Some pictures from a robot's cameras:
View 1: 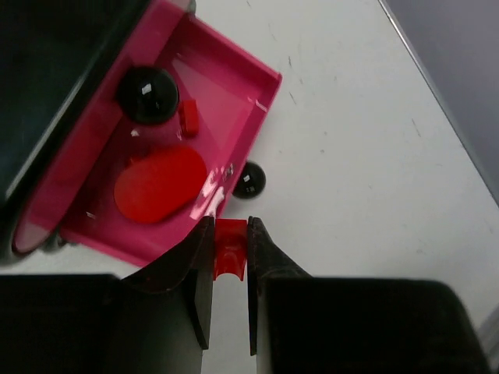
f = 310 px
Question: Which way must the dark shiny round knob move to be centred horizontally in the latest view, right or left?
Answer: Right

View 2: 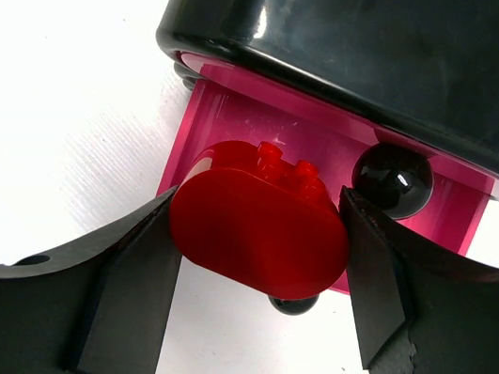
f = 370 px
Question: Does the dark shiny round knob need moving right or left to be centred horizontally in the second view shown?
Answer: Left

